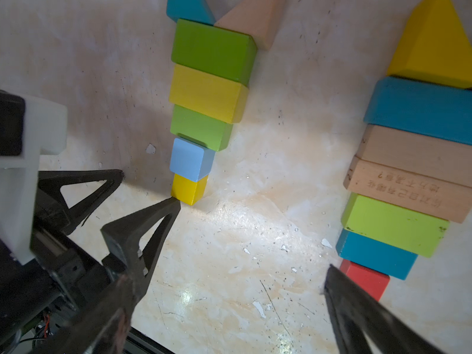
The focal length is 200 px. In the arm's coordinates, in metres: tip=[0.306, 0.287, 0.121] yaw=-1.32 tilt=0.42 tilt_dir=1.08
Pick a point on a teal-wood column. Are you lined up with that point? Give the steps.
Teal-wood column: at (419, 159)
Where the gripper would land: (265, 205)
Error right in the picture: about 0.109 m
Error up in the picture: about 0.050 m
Picture right, in the arm's axes = (cos(yaw), sin(yaw)) = (cos(-1.32), sin(-1.32)) = (0.248, -0.969)
Picture up, in the arm's axes = (-sin(yaw), cos(yaw)) = (0.969, 0.248)
Move = error right * picture right + error up * picture up = 0.109 * (0.248, -0.969) + 0.050 * (0.969, 0.248) = (0.075, -0.093) m
New position = tip + move = (0.306, 0.287) + (0.075, -0.093) = (0.381, 0.194) m
Length of the move = sqrt(0.075^2 + (-0.093)^2) = 0.119 m
Lined up (within 0.02 m)? 0.119 >= 0.02, so no
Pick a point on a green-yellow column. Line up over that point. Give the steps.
Green-yellow column: at (207, 91)
Where the gripper would land: (265, 205)
Error right in the picture: about -0.046 m
Error up in the picture: about 0.096 m
Picture right, in the arm's axes = (cos(yaw), sin(yaw)) = (cos(-1.32), sin(-1.32)) = (0.248, -0.969)
Picture up, in the arm's axes = (-sin(yaw), cos(yaw)) = (0.969, 0.248)
Move = error right * picture right + error up * picture up = -0.046 * (0.248, -0.969) + 0.096 * (0.969, 0.248) = (0.082, 0.068) m
New position = tip + move = (0.306, 0.287) + (0.082, 0.068) = (0.388, 0.355) m
Length of the move = sqrt(0.082^2 + 0.068^2) = 0.107 m
Already lined up (within 0.02 m)? 0.107 >= 0.02, so no
